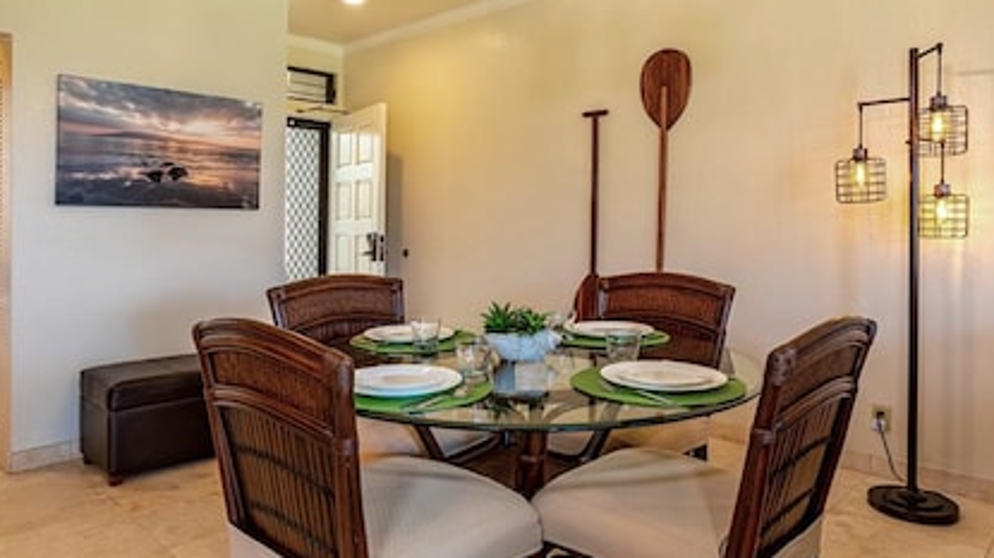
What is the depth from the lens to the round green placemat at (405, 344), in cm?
212.1
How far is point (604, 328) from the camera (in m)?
2.31
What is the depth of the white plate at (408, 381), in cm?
162.5
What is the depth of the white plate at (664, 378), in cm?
169.4
